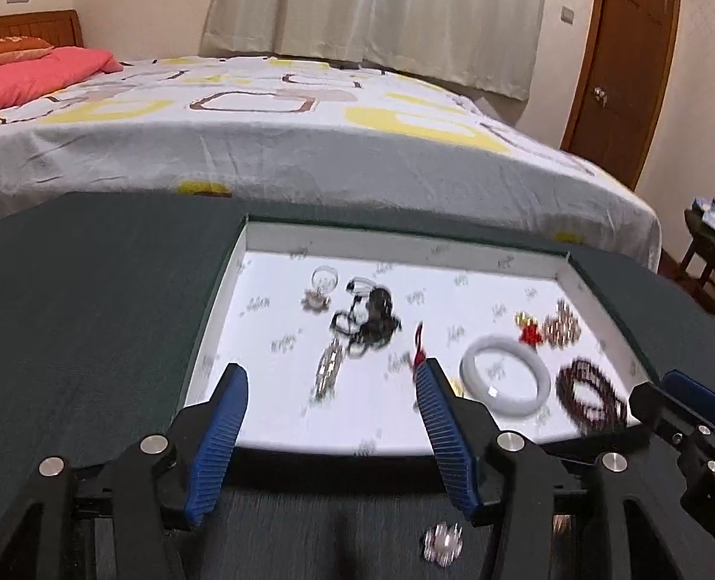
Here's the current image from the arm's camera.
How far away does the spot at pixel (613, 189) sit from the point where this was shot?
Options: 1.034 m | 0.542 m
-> 0.542 m
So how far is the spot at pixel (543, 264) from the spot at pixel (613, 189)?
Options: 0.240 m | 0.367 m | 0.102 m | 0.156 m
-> 0.367 m
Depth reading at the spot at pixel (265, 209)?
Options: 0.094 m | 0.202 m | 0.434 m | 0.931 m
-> 0.434 m
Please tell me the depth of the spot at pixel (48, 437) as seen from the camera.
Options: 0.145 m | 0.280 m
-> 0.145 m
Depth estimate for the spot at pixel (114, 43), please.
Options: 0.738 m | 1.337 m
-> 1.337 m
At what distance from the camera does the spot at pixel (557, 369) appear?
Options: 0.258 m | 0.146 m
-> 0.258 m
